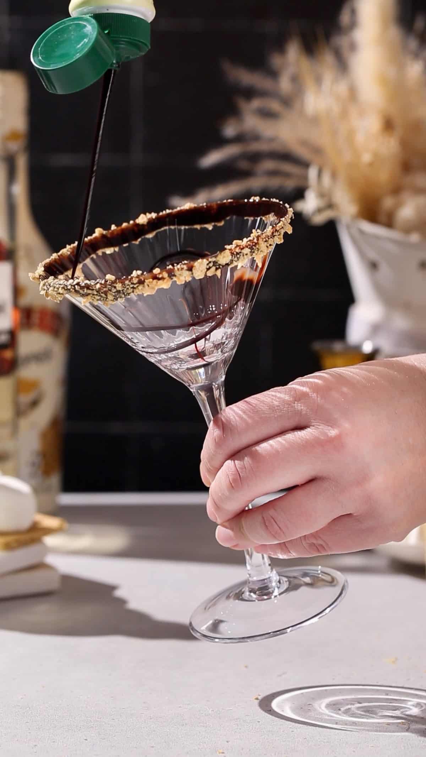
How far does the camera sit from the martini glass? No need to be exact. About 537 mm.
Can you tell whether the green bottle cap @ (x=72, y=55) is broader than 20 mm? Yes.
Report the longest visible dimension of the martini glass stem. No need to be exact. About 101 mm.
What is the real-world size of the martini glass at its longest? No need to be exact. About 185 mm.
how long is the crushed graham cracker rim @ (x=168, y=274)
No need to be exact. About 106 mm.
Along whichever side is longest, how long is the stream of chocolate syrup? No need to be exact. About 84 mm.
